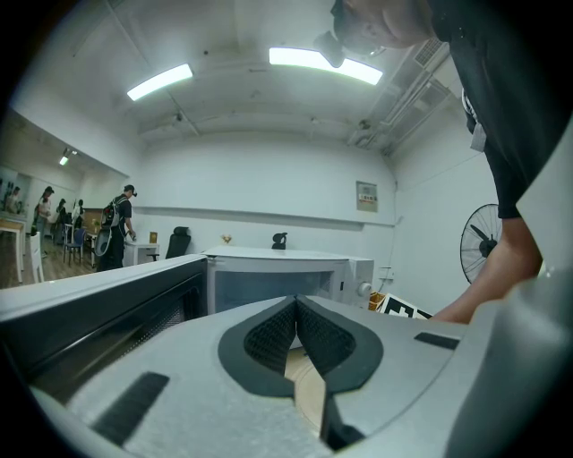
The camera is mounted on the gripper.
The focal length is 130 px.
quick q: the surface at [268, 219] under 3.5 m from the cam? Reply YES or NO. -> YES
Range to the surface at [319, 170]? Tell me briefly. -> The distance between the lens and the surface at [319, 170] is 2.15 m.
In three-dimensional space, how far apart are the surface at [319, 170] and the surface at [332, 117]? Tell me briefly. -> The distance from the surface at [319, 170] to the surface at [332, 117] is 0.92 m.
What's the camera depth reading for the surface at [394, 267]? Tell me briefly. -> The surface at [394, 267] appears at a camera distance of 2.00 m.
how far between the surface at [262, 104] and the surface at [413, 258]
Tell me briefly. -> The distance from the surface at [262, 104] to the surface at [413, 258] is 3.31 m.
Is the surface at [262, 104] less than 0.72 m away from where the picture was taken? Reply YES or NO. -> NO
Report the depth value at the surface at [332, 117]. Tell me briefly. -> Along the camera's viewing axis, the surface at [332, 117] is 1.77 m out.
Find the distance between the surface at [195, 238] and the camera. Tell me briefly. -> The distance from the camera to the surface at [195, 238] is 2.04 m.
